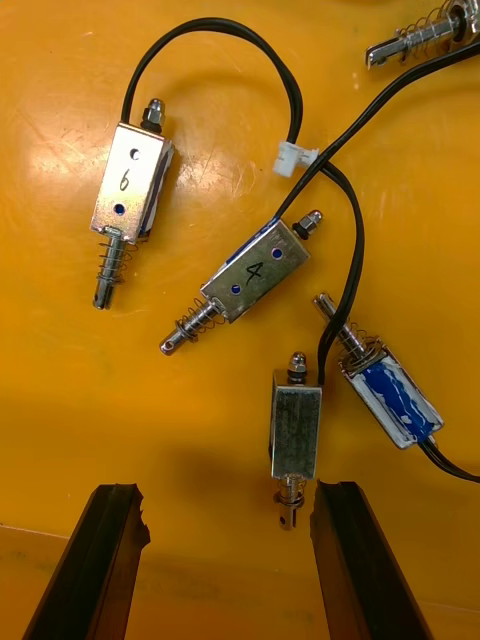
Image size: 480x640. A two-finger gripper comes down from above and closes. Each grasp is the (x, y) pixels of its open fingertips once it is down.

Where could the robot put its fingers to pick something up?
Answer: [[238, 437], [347, 441]]

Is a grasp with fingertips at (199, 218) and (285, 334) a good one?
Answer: Yes

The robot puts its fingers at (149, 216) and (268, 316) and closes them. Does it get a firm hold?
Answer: No

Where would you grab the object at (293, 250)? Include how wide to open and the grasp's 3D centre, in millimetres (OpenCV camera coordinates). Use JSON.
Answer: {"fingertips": [[204, 221], [312, 304]], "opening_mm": 41, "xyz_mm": [9, -14, 119]}

